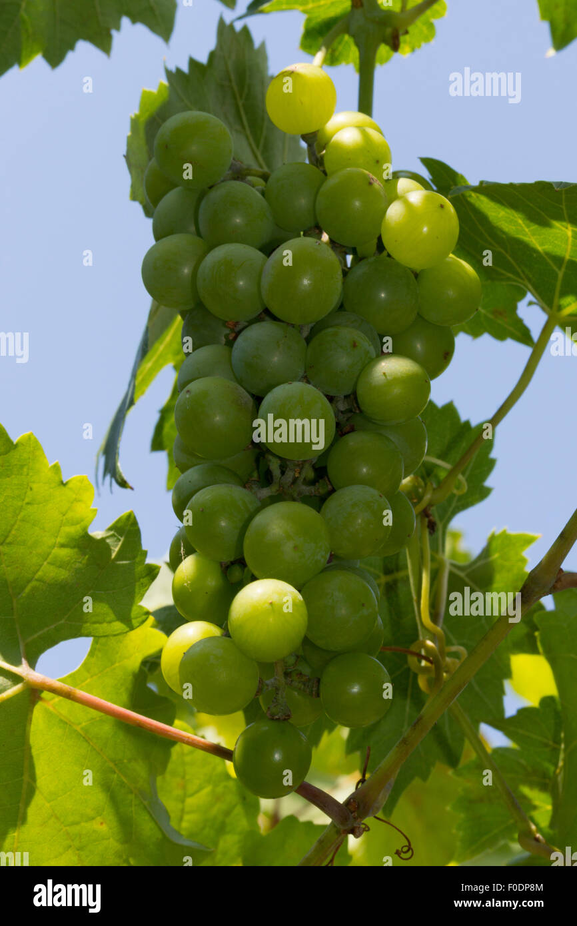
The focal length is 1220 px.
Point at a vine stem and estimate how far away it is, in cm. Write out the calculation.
Pixel: (498, 413)
Opposite edges: (436, 503), (556, 317)
Apparent span = √((556 − 436)² + (503 − 317)²) = 221 px
True span ≈ 5.8 cm
Distance from the camera = focal length × true span ÷ apparent span = 1220 × 5.8 ÷ 221 = 32.0 cm
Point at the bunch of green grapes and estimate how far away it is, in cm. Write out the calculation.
Pixel: (292, 408)
Opposite edges: (276, 792), (309, 69)
Apparent span = √((309 − 276)² + (792 − 69)²) = 724 px
True span ≈ 15.3 cm
Distance from the camera = focal length × true span ÷ apparent span = 1220 × 15.3 ÷ 724 = 25.8 cm
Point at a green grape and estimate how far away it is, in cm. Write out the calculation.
Pixel: (302, 280)
Opposite edges: (287, 320), (317, 241)
Apparent span = √((317 − 287)² + (320 − 241)²) = 85 px
True span ≈ 1.8 cm
Distance from the camera = focal length × true span ÷ apparent span = 1220 × 1.8 ÷ 85 = 25.8 cm
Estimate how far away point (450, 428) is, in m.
0.363
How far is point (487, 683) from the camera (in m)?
0.354
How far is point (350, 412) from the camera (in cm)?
26.6
